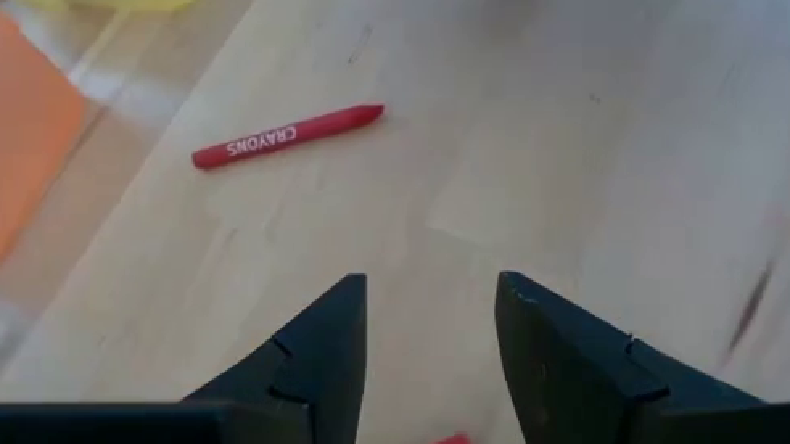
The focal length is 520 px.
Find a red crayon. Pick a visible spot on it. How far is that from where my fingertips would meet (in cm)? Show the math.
Where the fingertips would meet: at (429, 304), depth ≈ 11.0 cm
Red crayon: at (353, 118), depth ≈ 21.3 cm
Ahead = object depth - fingertip depth = 21.3 - 11.0 = 10.3 cm
Right of the fingertips ≈ -2.2 cm
Down from the fingertips ≈ -5.8 cm
Straight-line distance = sqrt(ahead^2 + right^2 + down^2) = sqrt(10.3^2 + (-2.2)^2 + (-5.8)^2) = 12.0 cm
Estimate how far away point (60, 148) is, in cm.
26.6
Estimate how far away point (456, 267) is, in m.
0.18
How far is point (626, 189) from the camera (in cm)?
17.2
